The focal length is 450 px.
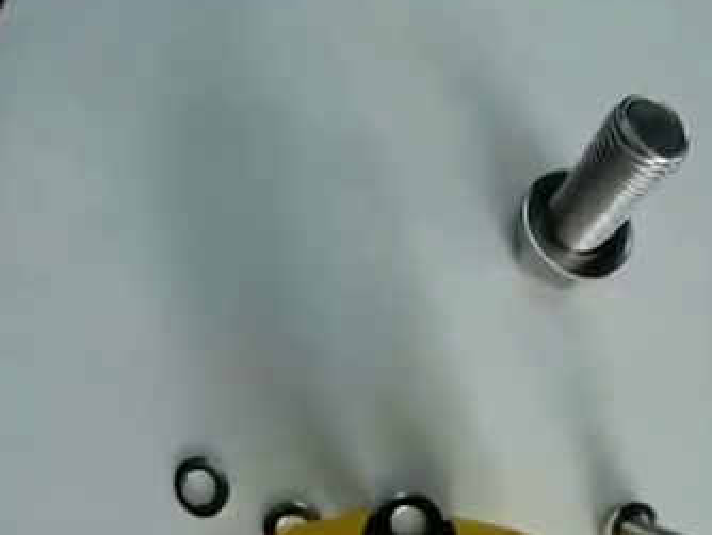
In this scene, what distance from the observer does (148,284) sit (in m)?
0.146

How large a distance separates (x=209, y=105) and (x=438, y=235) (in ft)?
0.349

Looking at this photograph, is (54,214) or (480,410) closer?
(480,410)

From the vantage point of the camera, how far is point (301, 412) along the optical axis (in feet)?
0.419

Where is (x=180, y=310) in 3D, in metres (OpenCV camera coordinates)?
(-0.058, 0.013, 0.142)

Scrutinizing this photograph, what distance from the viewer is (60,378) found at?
138mm

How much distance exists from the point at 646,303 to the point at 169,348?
0.160m

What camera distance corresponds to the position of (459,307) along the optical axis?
134 mm

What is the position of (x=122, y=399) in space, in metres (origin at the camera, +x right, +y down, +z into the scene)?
(-0.080, 0.042, 0.133)

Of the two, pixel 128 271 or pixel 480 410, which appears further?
pixel 128 271

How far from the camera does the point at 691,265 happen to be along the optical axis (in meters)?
0.132

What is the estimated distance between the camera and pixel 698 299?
0.128 metres

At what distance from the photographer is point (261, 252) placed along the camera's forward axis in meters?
0.146

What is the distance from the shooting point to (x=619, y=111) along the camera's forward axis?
0.262 ft

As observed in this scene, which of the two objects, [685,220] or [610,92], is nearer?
[685,220]

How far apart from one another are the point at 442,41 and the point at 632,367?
14.7 cm

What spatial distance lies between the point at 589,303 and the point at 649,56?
0.139 meters
